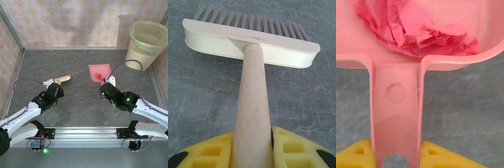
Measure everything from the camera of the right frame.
Point (399, 3) lies at roughly 127 millimetres from the camera.
Between point (490, 68) and the scraps at (402, 24), the more distant from the lens is point (490, 68).
Seen from the camera, point (432, 4) lies at a depth of 132 millimetres.
The segment joining point (495, 32) and the scraps at (402, 24) has a length of 57 millimetres.
Seen from the camera, point (481, 124) lies at a depth of 301 millimetres.
The camera sees point (456, 107) at a depth of 310 millimetres.
